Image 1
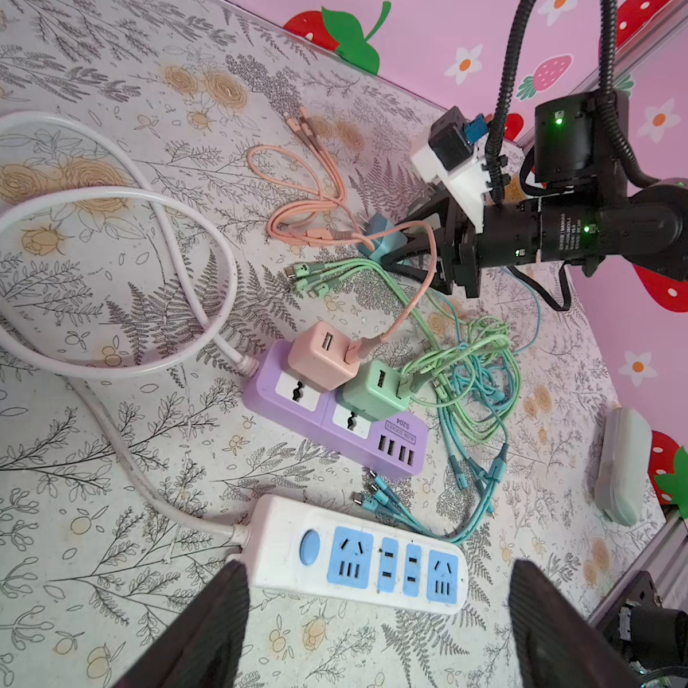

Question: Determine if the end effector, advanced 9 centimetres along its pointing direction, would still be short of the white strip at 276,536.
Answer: Yes.

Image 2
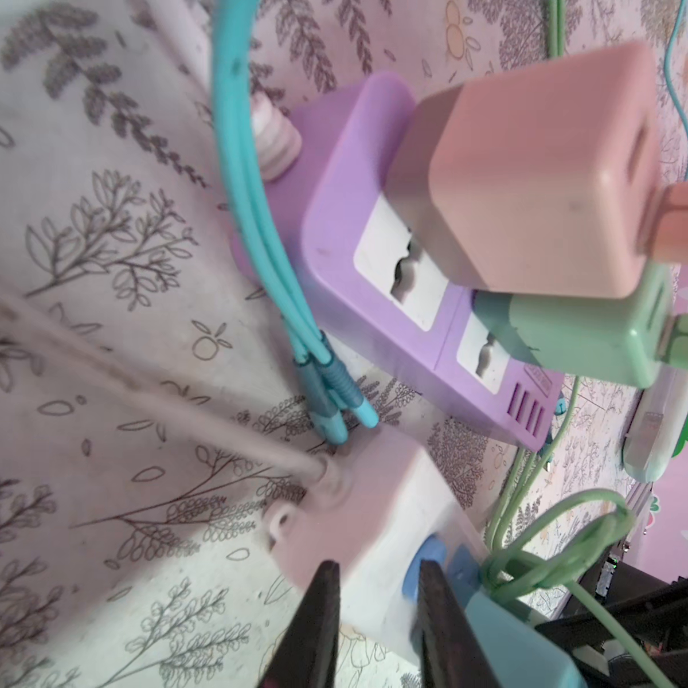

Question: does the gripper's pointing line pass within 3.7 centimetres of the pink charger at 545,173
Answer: No.

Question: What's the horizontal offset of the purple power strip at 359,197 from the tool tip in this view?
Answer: Left by 0.4 centimetres.

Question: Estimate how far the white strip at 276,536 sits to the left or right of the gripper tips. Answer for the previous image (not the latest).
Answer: Left by 6.6 centimetres.

